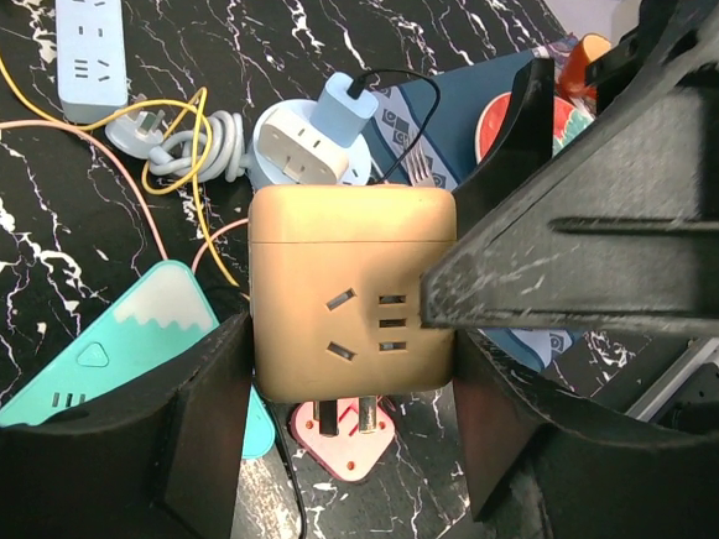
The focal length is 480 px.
Check whether the camera can see a tan socket cube. yes
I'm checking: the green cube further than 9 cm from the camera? I can't find the green cube in this picture.
